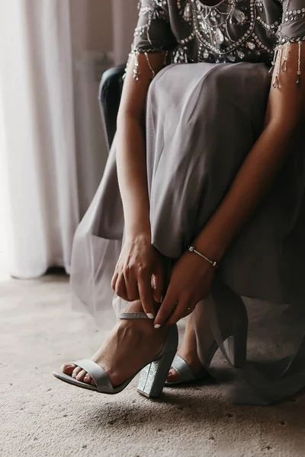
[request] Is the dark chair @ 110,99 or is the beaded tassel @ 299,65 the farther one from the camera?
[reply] dark chair
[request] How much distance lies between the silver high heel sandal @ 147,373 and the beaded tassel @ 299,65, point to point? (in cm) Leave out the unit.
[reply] 58
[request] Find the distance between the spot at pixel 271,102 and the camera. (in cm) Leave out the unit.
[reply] 141
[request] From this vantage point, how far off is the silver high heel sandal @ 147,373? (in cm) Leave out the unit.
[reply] 148
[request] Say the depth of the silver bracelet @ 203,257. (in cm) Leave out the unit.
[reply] 138
